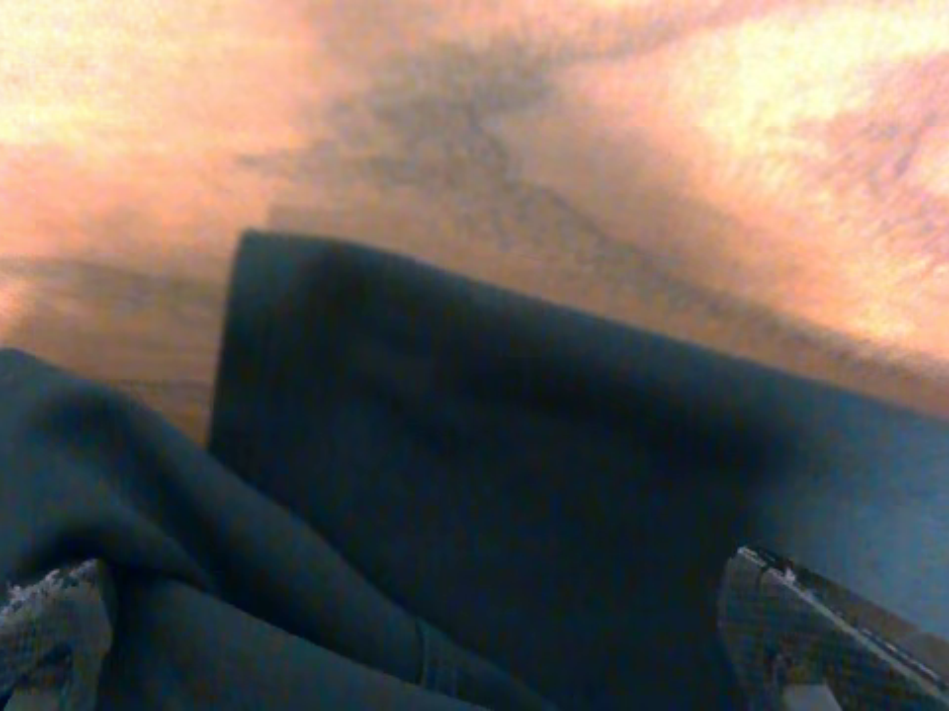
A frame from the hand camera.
How far do the arm's fingertips sit from the black cloth at (487, 476)?
(A) 1.2 in (B) 0.2 in (C) 0.4 in (D) 0.7 in
A

